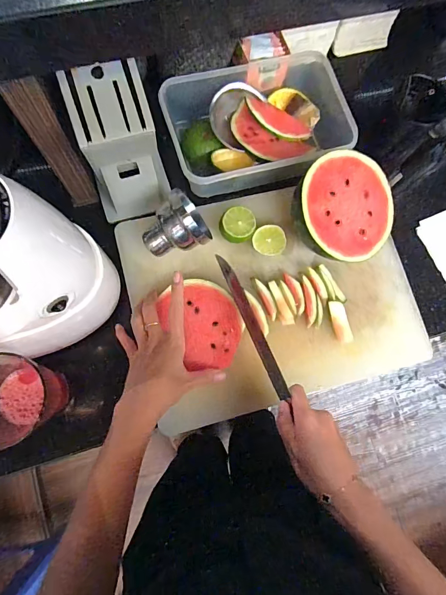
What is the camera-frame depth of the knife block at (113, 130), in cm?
43.7
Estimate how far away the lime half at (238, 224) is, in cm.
50.0
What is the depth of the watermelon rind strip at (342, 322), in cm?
50.2
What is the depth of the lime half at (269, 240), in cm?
51.3
